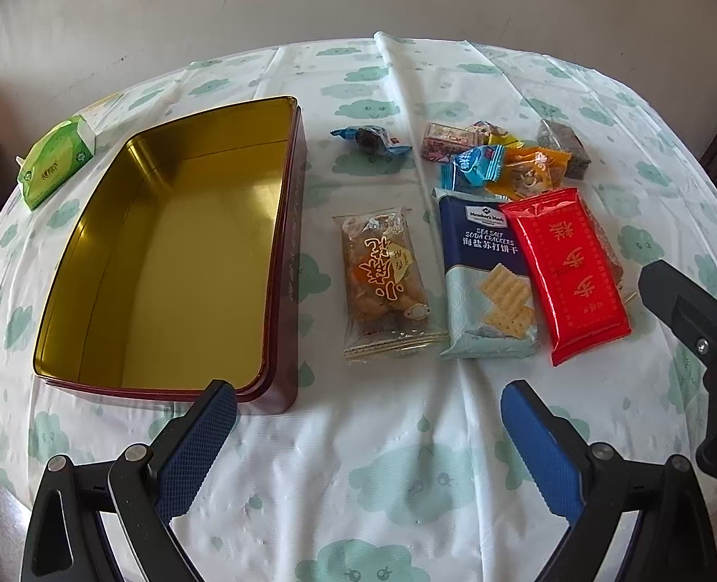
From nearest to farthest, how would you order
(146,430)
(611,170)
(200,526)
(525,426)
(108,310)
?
(525,426) → (200,526) → (146,430) → (108,310) → (611,170)

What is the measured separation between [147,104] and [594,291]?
24.19 inches

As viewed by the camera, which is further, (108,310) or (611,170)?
(611,170)

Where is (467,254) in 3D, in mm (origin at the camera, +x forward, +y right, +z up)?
(187, 65, 22)

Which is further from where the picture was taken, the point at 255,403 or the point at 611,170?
the point at 611,170

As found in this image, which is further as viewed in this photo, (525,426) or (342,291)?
(342,291)

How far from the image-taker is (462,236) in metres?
0.19

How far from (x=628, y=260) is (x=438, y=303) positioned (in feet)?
0.59

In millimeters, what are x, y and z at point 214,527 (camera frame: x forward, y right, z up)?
(131, -80, -130)

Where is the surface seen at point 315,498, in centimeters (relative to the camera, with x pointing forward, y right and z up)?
(14.2, -2.3, -10.6)

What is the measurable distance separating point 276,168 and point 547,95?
1.254 feet

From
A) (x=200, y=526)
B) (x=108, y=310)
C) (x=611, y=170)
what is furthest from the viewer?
(x=611, y=170)

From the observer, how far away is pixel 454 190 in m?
0.23

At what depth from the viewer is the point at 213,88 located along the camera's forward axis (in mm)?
372

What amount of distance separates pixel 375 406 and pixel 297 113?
8.52 inches

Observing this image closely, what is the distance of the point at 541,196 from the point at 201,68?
1.858 ft

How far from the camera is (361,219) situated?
209 millimetres

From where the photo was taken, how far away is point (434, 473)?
0.477 feet

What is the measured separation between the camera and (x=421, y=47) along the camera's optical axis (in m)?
0.42

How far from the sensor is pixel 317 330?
0.618 ft

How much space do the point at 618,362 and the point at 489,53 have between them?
526 mm

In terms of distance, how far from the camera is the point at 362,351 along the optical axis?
17.5 cm

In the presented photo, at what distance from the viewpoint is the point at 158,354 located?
0.18 metres
